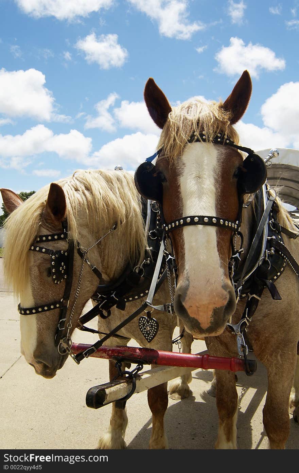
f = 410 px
How far off is the red wagon pole at pixel 166,357 from whoever took this picture? (in m)
Around 1.32 metres.
How much distance separates the camera from the metal chain at pixel 80,276? (in m)
Around 1.35 metres.
